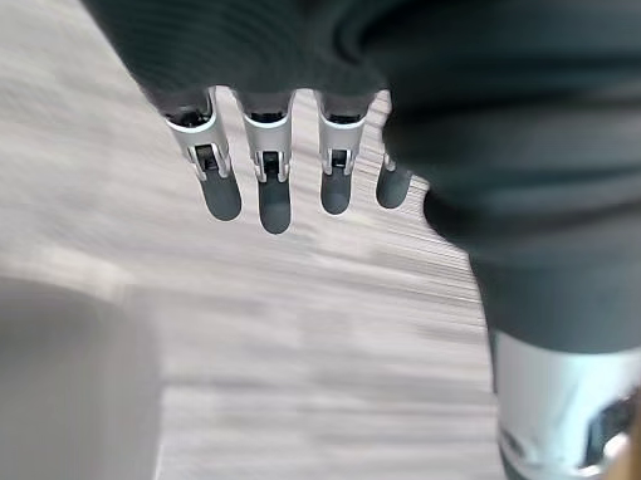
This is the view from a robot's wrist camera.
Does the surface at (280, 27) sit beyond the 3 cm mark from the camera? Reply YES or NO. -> YES
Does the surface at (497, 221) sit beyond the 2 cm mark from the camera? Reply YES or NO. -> YES
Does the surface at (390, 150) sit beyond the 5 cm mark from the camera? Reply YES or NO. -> YES
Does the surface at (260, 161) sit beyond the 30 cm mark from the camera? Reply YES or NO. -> NO
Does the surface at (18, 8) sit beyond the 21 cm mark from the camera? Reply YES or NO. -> YES
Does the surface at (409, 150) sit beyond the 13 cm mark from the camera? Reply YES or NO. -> NO
